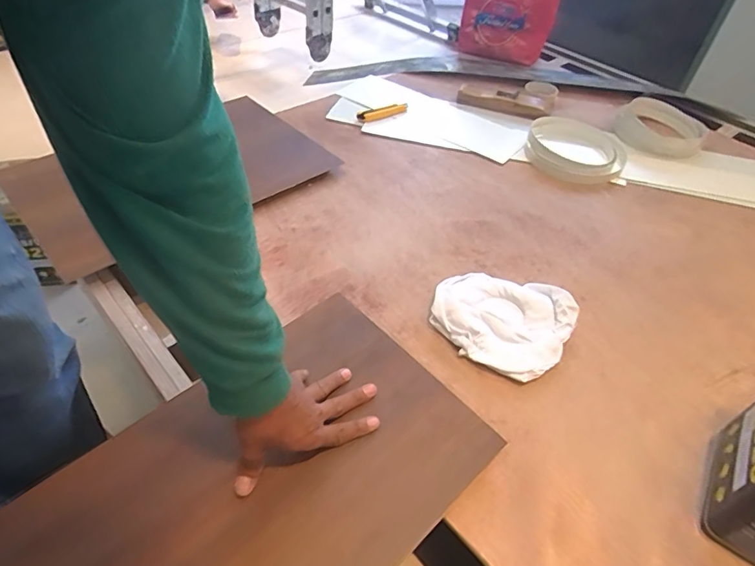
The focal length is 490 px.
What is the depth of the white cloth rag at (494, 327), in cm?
72.7
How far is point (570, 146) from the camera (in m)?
1.069
